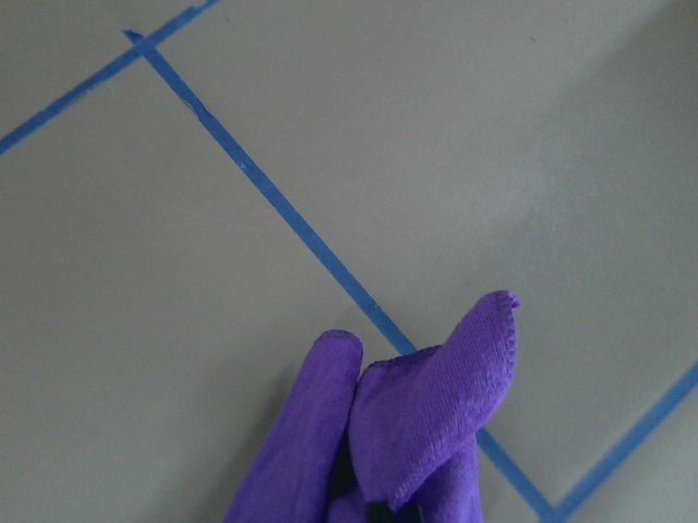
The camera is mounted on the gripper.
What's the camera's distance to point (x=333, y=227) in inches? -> ~13.1 inches
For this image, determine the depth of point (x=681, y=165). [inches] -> ~13.6 inches
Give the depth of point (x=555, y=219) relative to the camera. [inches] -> ~13.2 inches
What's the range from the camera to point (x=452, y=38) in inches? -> ~14.5 inches
